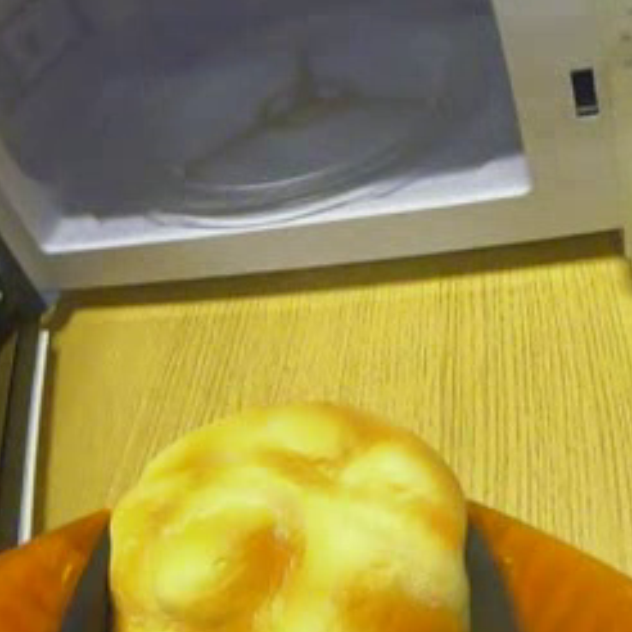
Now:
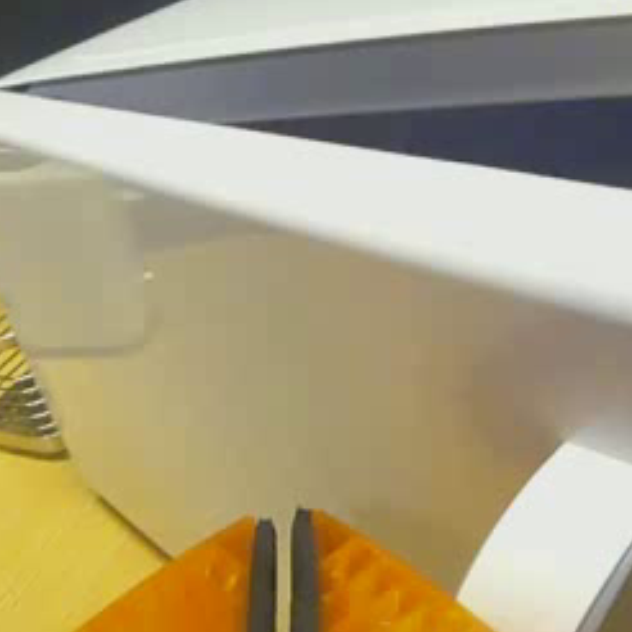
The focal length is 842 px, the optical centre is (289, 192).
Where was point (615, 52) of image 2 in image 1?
out of view
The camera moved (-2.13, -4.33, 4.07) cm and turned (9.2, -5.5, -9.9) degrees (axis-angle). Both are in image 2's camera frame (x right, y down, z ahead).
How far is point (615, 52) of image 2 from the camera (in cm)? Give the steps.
Match in image 1: out of view, so can't triangulate
Depth ~ 22.2 cm
